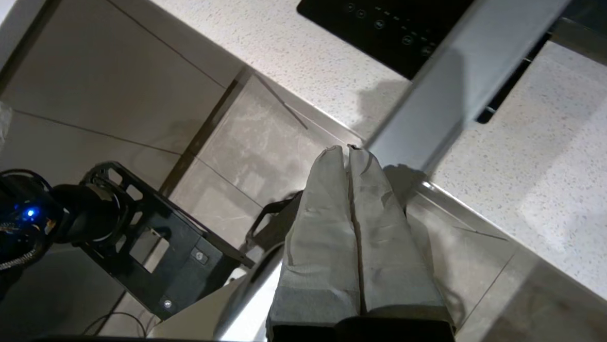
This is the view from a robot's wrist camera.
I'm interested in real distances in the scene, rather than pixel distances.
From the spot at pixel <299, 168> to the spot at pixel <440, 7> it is 36 inches.
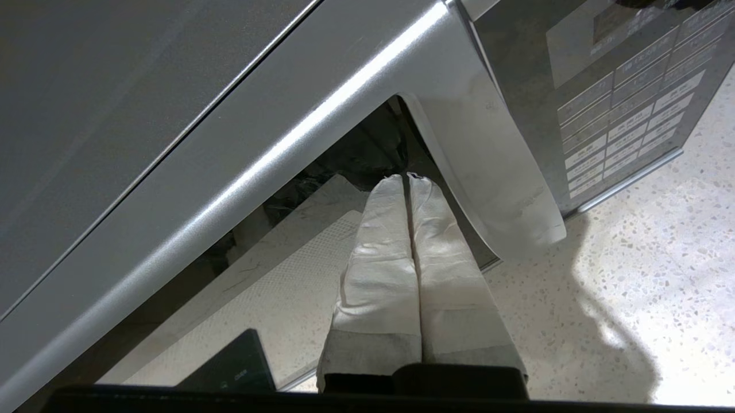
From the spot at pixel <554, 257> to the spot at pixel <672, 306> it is 3 inches.
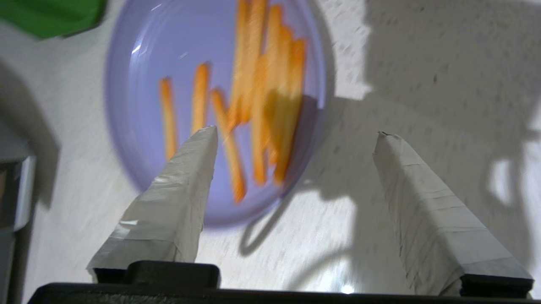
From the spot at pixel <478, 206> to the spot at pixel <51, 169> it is 17 inches.
